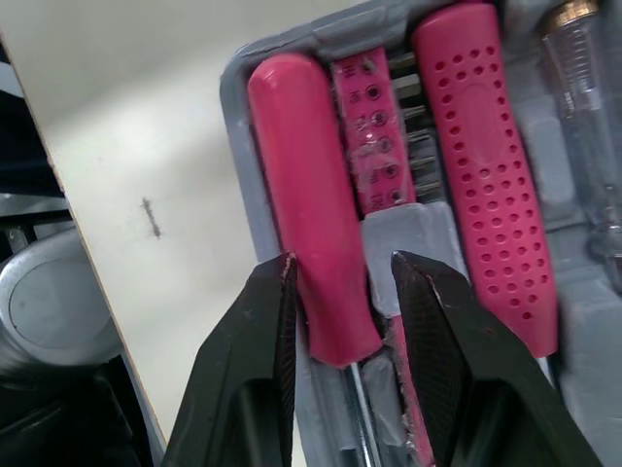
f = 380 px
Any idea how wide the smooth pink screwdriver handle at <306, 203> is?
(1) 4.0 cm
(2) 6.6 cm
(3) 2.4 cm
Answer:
3
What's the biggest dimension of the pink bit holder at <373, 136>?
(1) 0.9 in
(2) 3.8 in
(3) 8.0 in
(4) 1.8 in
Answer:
4
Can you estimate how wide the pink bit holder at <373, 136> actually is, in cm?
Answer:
1.7 cm.
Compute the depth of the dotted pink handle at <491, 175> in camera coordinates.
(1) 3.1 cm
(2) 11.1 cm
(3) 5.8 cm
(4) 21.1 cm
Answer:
2
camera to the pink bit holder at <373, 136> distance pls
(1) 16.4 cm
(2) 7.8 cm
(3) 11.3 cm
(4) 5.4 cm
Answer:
3
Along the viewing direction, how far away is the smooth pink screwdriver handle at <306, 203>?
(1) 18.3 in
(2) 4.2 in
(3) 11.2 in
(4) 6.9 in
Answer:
2
